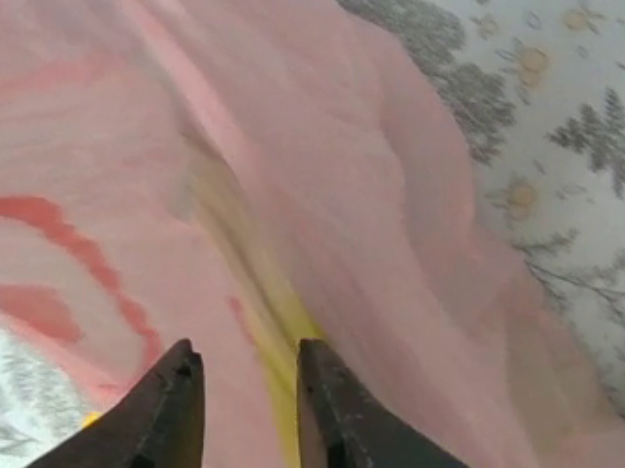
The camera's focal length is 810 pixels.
<question>From where this photo was taken, how far away is the spot at pixel (555, 401) (cm)?</question>
<answer>33.3 cm.</answer>
<question>Which one is farther, camera-wise: the spot at pixel (620, 123) or the spot at pixel (10, 433)?</question>
<answer>The spot at pixel (10, 433).</answer>
<question>Find out if the spot at pixel (543, 332) is farther than 18 cm from the camera</question>
<answer>Yep.</answer>
